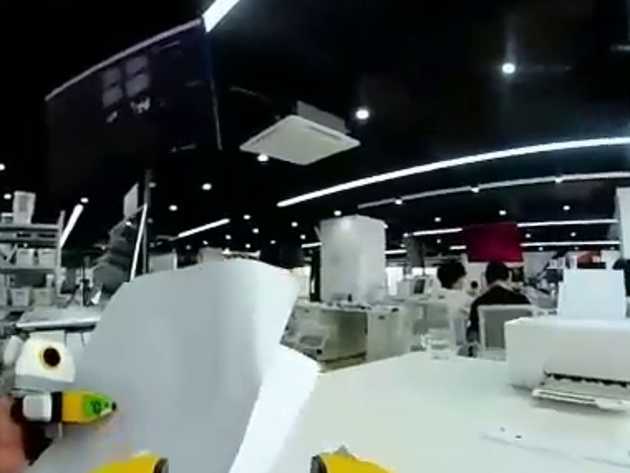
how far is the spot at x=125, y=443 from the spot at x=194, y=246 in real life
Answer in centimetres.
526.1 cm.
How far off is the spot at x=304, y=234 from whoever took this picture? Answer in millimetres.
5713 mm.
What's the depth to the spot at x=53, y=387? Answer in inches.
9.5 in.
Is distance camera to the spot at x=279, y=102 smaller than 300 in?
Yep.
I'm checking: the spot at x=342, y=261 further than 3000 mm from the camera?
Yep.
